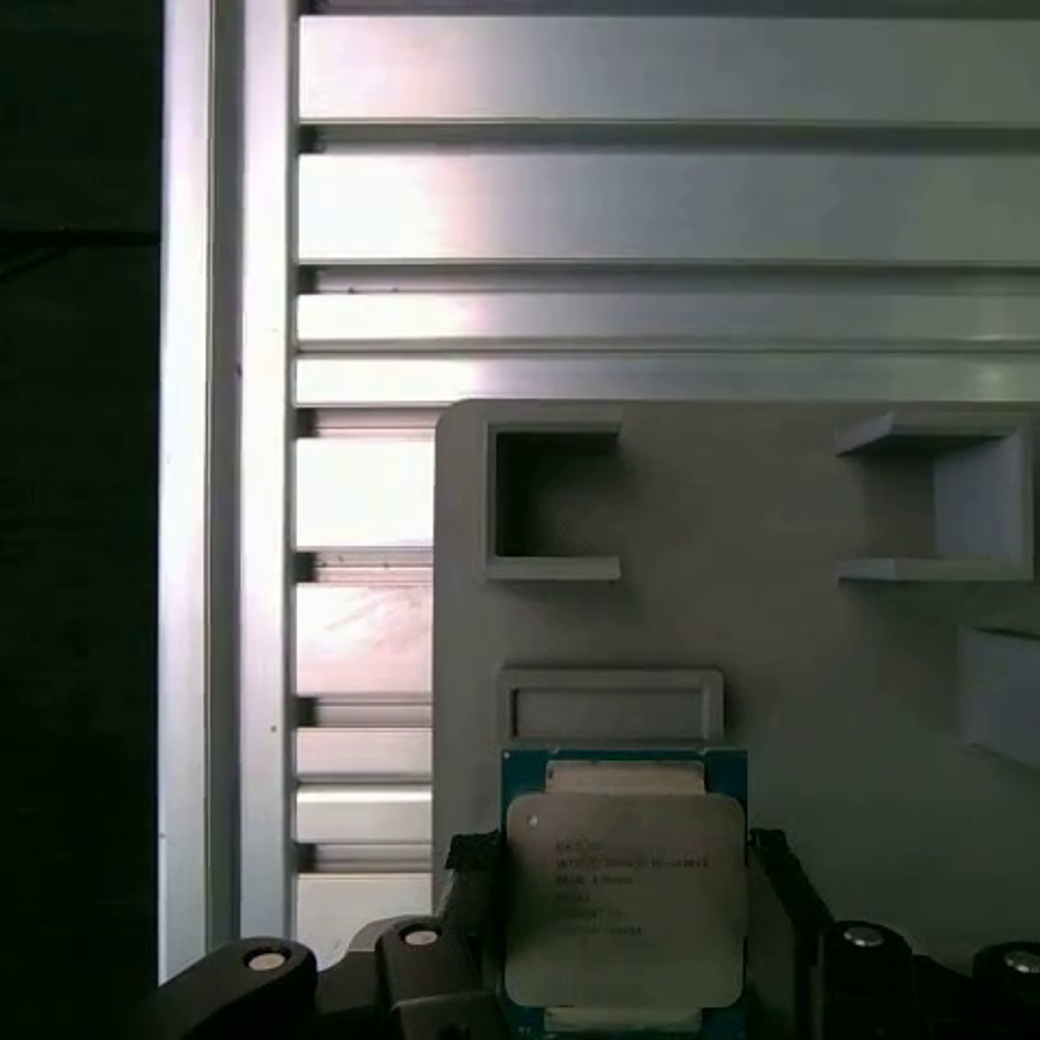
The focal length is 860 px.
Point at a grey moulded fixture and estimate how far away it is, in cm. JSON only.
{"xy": [967, 460], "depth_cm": 21.3}
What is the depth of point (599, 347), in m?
0.239
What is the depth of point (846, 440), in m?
0.225
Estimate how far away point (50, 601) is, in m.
1.053
